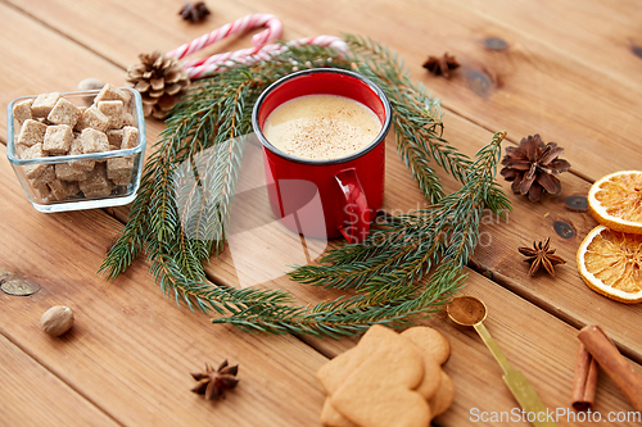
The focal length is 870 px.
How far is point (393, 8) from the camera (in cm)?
72.1
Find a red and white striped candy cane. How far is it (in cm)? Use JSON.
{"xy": [244, 53], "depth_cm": 65.7}
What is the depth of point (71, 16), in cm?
70.9
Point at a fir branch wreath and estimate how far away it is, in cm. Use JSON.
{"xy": [365, 266], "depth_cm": 53.9}
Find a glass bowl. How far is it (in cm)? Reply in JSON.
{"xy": [78, 168], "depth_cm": 55.0}
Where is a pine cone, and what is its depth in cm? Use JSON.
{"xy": [534, 167], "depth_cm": 58.2}
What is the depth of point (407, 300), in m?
0.531
